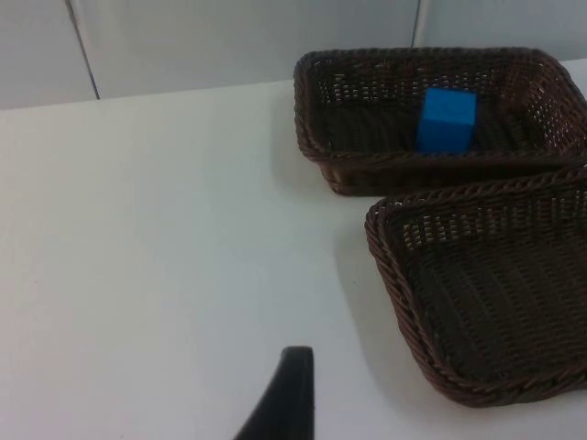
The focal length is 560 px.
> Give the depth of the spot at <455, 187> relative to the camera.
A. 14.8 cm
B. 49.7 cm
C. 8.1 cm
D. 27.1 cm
B
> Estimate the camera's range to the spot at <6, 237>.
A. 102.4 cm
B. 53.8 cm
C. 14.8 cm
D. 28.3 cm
B
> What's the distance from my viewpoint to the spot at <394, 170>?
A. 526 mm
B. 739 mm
A
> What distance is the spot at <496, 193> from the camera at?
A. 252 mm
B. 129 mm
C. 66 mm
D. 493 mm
D
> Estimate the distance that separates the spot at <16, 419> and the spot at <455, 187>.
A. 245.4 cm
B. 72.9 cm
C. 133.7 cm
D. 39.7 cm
D
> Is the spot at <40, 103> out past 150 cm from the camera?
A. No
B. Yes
A
